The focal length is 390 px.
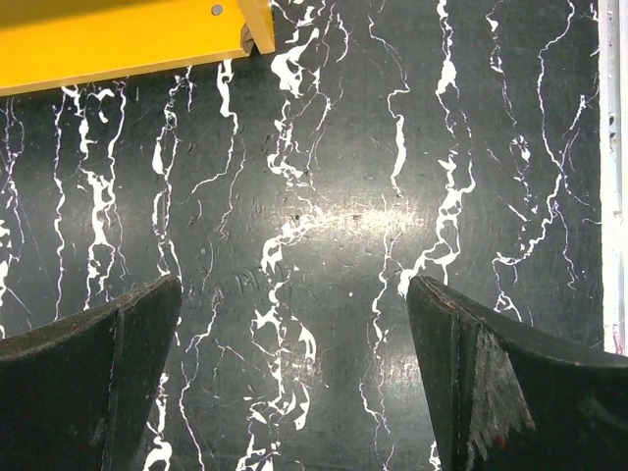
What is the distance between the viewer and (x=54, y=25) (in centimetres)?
32.7

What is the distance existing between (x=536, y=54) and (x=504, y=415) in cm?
30.8

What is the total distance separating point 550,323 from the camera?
28.1 centimetres

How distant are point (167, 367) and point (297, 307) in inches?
4.66

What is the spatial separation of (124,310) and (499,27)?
32.9cm

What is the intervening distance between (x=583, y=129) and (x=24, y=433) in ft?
1.157

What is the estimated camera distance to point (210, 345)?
30.9 centimetres

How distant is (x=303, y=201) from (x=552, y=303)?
0.660 ft

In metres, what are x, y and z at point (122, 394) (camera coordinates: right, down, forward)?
(-0.052, 0.042, 0.102)

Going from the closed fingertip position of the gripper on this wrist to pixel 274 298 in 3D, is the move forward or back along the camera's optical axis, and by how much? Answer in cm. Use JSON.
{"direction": "forward", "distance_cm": 15.6}

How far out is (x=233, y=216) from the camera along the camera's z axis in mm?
312

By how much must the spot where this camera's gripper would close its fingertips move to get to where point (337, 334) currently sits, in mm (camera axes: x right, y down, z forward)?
(25, 57, 149)

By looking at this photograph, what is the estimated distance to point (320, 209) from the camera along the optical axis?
0.999ft

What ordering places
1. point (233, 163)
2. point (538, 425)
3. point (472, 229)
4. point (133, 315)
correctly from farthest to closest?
point (233, 163)
point (472, 229)
point (133, 315)
point (538, 425)

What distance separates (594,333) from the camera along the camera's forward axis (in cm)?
27.7

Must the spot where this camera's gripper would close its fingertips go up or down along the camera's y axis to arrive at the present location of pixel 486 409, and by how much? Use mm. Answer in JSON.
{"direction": "down", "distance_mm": 20}

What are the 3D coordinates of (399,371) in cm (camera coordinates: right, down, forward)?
(6.4, 10.0, 29.1)

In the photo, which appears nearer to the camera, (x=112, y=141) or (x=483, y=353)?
(x=483, y=353)

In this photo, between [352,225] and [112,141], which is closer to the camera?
[352,225]

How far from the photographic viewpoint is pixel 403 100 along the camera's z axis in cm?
30.1

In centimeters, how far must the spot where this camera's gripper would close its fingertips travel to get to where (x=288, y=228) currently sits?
16.0

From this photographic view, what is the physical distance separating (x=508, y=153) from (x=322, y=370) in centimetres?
21.8

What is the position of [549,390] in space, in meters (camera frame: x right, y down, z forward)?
(0.037, 0.024, 0.061)

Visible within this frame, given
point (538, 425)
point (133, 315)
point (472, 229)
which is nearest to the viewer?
point (538, 425)

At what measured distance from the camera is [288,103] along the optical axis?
1.022 feet

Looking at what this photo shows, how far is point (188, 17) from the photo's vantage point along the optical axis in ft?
1.028
